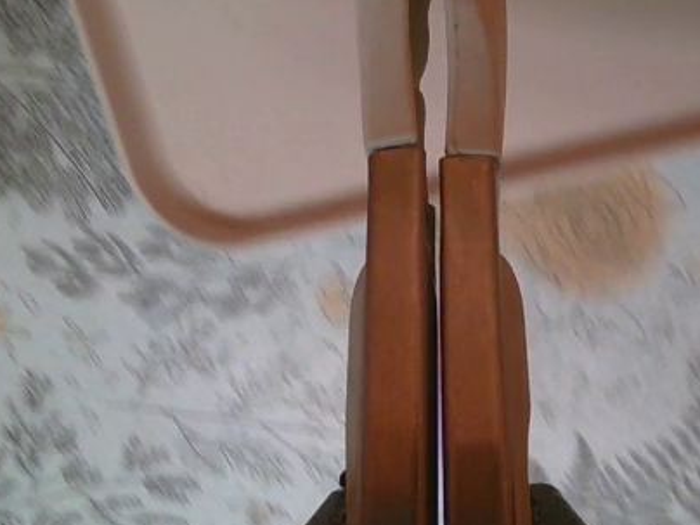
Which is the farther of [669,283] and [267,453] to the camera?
[267,453]

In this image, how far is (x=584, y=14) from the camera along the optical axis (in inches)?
7.39

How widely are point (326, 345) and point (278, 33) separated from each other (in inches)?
4.06

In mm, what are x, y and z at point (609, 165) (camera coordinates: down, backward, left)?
(-29, -197, -78)

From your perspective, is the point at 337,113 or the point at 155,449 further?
the point at 155,449

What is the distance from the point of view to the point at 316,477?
9.93 inches

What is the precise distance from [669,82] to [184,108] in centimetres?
15.1

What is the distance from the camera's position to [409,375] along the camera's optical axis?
3.03 inches

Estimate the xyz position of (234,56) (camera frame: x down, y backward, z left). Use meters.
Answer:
(-0.065, -0.220, 0.036)

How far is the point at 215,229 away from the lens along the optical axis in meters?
0.233

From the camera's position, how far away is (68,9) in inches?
9.32

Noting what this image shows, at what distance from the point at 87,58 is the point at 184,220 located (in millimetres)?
57

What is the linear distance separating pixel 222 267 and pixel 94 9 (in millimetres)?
91

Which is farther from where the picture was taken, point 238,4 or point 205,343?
point 205,343

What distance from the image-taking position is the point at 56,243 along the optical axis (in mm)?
260

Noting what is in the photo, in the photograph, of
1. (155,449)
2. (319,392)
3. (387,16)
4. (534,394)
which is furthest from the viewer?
(155,449)

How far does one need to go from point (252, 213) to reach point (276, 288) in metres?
0.027

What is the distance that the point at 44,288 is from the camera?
266 mm

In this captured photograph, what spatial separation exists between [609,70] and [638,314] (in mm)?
75

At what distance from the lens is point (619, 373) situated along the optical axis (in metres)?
0.210

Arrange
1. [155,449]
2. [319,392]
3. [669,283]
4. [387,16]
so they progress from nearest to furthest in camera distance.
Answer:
1. [387,16]
2. [669,283]
3. [319,392]
4. [155,449]

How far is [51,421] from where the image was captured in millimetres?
281

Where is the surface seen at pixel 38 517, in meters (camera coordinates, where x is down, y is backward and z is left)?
(0.109, -0.296, 0.132)
